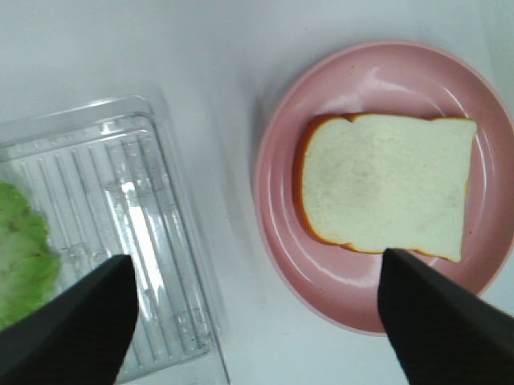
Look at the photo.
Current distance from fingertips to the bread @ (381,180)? Looks like 18.9 cm.
